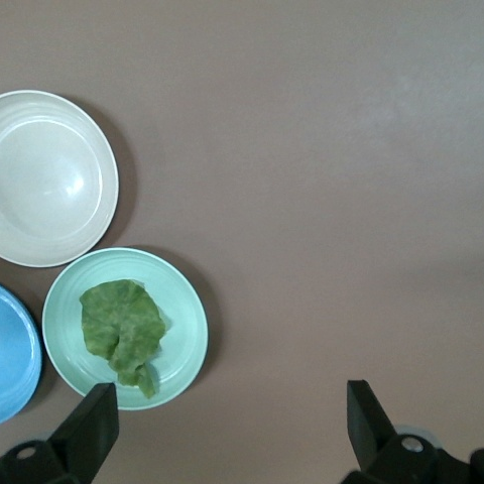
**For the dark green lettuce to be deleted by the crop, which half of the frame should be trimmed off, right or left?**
left

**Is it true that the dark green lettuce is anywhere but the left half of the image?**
no

